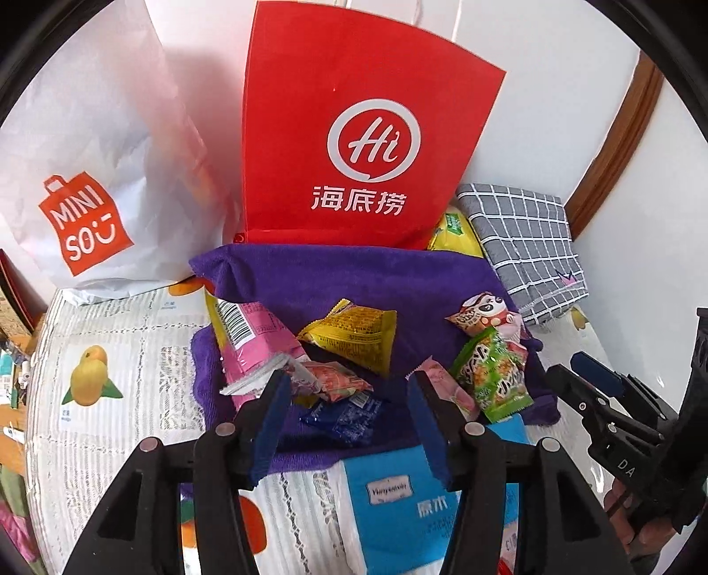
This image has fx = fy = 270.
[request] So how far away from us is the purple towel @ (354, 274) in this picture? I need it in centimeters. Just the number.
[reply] 30.2
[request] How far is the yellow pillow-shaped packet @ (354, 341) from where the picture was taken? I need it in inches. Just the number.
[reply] 8.5
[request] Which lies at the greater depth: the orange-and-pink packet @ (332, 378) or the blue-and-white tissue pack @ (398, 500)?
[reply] orange-and-pink packet
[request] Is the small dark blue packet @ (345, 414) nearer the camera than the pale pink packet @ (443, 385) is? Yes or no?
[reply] Yes.
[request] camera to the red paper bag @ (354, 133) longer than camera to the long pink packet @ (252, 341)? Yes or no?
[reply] Yes.
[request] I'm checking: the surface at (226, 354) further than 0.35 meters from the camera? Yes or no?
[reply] No.
